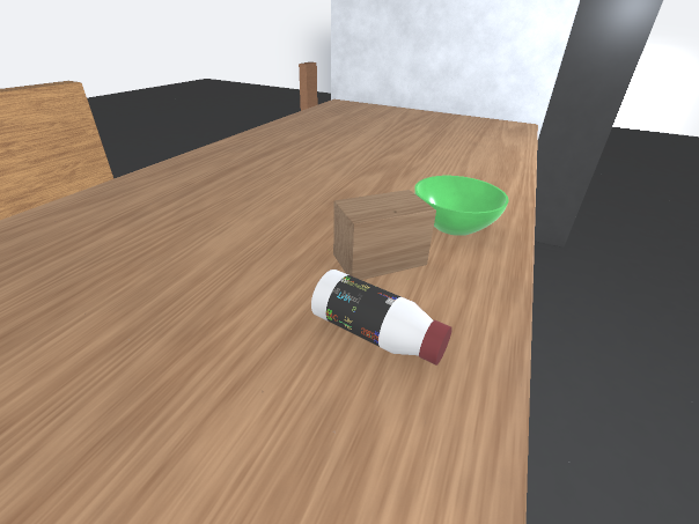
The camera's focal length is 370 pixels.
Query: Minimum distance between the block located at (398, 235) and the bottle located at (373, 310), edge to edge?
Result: 0.027m
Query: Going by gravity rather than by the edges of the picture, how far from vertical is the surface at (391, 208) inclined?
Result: 90°
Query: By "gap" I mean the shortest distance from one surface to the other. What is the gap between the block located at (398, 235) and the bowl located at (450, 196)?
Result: 0.027m
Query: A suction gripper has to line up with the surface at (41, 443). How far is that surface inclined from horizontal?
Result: 0°
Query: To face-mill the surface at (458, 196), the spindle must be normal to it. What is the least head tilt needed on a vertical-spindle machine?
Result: 56°
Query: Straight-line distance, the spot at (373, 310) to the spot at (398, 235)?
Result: 0.105m
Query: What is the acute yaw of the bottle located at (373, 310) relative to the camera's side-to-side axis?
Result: 33°
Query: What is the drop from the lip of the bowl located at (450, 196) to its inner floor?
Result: 0.044m
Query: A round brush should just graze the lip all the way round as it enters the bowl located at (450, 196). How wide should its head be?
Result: 0.106m
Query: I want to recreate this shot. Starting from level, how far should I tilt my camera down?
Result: 35°
